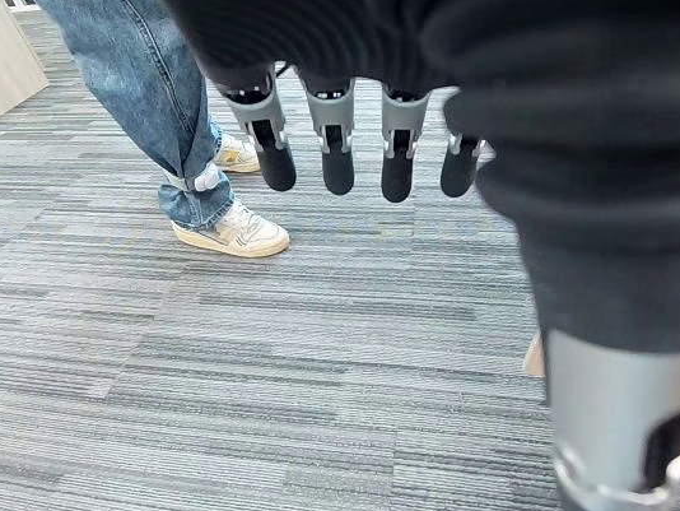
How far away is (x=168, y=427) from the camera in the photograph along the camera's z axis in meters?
0.53

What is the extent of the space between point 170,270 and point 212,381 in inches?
11.24

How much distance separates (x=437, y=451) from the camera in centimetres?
46.6

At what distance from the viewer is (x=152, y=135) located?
0.61 m

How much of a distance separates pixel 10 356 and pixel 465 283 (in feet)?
2.48

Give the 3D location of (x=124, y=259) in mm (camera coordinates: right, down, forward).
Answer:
(-428, 9, 809)

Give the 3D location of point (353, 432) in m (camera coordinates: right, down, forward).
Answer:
(0.017, 0.225, 0.496)

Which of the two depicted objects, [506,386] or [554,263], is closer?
[554,263]

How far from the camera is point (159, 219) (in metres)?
0.89

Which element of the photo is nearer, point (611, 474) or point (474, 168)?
point (611, 474)

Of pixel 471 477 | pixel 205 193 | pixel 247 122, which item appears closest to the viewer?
pixel 247 122

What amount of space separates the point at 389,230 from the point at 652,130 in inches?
29.17

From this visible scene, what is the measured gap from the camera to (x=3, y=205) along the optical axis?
0.99 meters

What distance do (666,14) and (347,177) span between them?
0.16 meters

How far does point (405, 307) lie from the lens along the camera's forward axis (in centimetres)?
63.9

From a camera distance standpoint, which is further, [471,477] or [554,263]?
[471,477]

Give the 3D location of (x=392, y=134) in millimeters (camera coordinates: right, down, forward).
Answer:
(21, -48, 162)

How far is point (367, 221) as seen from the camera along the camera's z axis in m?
0.81

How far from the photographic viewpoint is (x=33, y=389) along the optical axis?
60.4 cm

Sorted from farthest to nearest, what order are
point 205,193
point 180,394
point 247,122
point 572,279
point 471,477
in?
point 205,193
point 180,394
point 471,477
point 247,122
point 572,279

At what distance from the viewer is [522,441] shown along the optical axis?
0.46 m

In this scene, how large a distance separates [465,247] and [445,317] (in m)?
0.17

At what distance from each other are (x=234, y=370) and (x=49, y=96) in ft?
4.69
